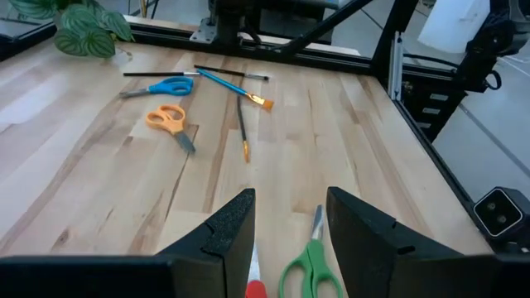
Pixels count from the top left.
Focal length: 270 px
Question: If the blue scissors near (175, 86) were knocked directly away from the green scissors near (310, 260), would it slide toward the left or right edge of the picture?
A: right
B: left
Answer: B: left

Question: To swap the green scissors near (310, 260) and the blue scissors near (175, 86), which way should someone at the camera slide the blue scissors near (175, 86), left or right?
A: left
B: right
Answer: B: right

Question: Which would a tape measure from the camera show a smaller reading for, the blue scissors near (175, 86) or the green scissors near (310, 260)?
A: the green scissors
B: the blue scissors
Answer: A: the green scissors

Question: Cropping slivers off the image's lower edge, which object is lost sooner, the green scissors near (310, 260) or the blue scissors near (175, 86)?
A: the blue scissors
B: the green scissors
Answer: B: the green scissors

